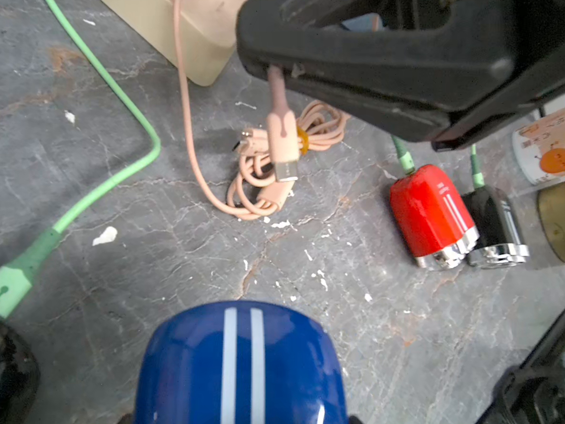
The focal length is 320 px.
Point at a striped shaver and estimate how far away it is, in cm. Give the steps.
Pixel: (238, 401)
Opposite edges: (134, 414), (347, 414)
Span in pixels = 347 - 134 = 213 px
Actual span: about 5.2 cm
Distance = focal length * actual span / span in pixels = 320 * 5.2 / 213 = 7.8 cm
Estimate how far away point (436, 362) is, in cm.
23.5
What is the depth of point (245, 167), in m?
0.170
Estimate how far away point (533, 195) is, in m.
0.408
